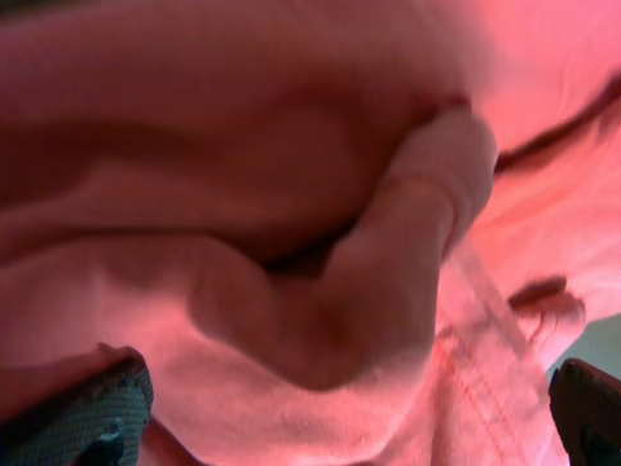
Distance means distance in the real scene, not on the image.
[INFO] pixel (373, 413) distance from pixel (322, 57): 0.09 meters.
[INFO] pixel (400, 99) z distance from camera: 0.12 meters.
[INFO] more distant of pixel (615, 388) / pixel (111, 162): Pixel (111, 162).
